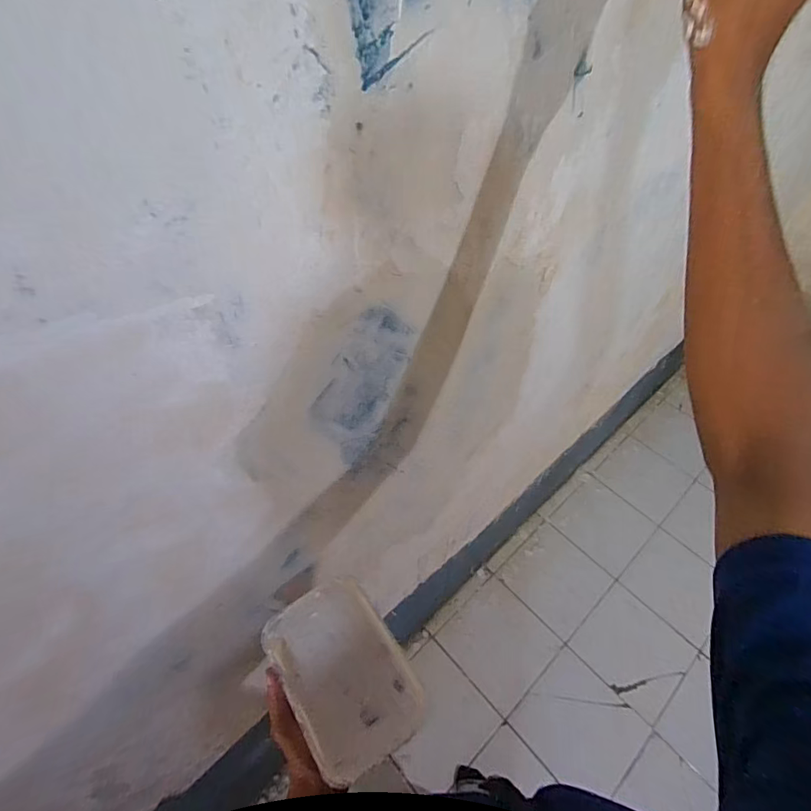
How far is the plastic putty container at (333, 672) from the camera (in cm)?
50.2
